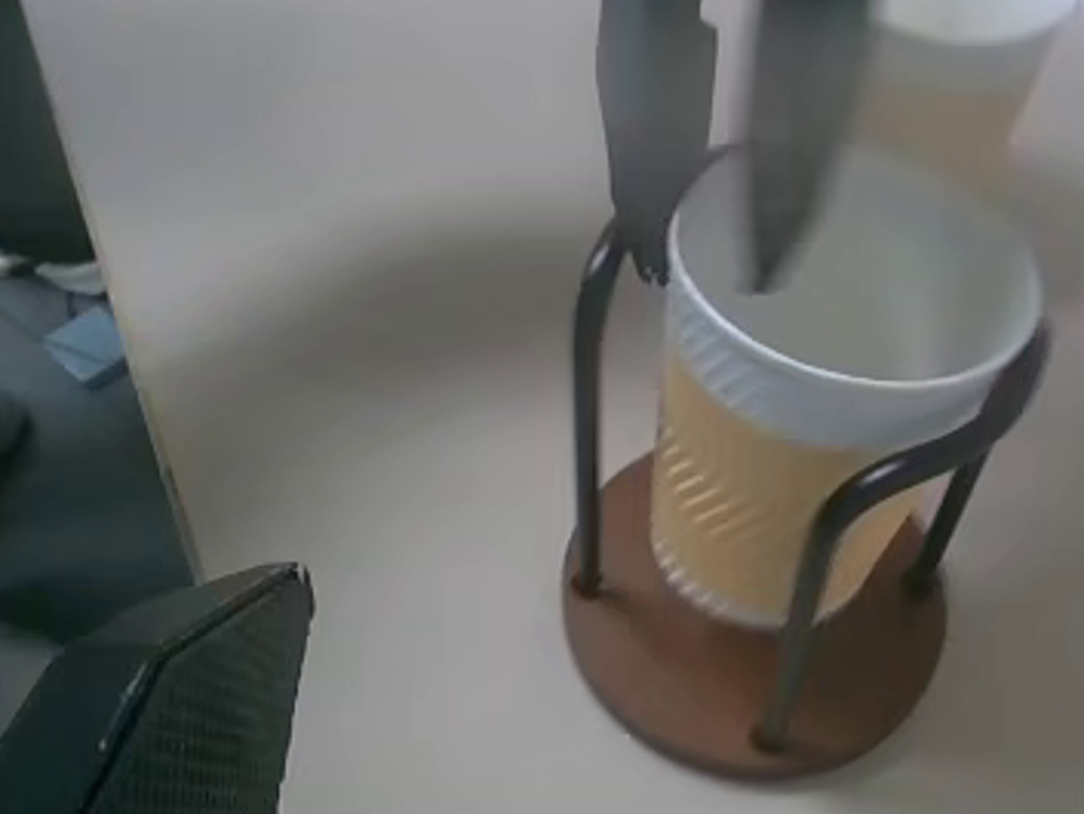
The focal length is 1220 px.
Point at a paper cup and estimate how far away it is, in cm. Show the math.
Position in the image: (879, 348)
Edge pixels: (655, 490), (939, 188)
Size in pixels = sqrt((939 - 655)**2 + (490 - 188)**2) = 415 px
Real size ~ 8.9 cm
Depth = focal length * real size / size in pixels = 1220 * 8.9 / 415 = 26.2 cm
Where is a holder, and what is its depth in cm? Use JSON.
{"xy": [707, 689], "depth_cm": 31.1}
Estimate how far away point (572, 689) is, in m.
0.320
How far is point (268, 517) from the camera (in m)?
0.347
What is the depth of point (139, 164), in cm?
43.0
